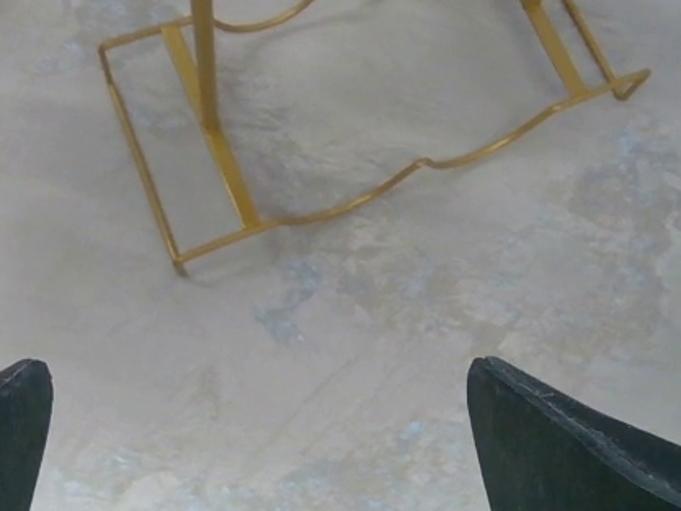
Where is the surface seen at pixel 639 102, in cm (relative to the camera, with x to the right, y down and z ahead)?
(21.4, -11.0, 54.3)

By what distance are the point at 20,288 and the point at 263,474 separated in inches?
8.00

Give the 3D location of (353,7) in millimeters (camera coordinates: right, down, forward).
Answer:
(8, -182, 535)

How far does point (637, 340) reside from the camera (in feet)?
1.630

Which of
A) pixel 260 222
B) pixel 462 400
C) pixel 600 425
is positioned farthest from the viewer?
pixel 462 400

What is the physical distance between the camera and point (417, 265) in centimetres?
49.1

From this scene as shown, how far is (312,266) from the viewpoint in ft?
1.580

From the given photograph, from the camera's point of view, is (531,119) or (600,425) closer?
(600,425)

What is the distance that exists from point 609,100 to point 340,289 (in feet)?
0.798

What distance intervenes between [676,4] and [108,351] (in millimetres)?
487

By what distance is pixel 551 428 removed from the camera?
0.109 metres

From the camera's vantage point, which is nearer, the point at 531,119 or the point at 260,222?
the point at 260,222

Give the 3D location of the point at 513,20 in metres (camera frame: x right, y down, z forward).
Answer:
(0.125, -0.172, 0.547)

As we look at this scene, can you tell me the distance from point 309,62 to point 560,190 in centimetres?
19.9

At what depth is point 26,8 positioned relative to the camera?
19.86 inches

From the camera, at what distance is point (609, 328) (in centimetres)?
49.6

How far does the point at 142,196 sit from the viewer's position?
48.0cm

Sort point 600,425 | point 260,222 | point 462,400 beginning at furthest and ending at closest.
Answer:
point 462,400 > point 260,222 > point 600,425

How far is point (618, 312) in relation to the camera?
1.639 feet

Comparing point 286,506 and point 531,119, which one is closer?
point 286,506

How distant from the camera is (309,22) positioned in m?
0.528

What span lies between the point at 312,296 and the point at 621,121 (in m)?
0.258

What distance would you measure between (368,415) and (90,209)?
233 millimetres
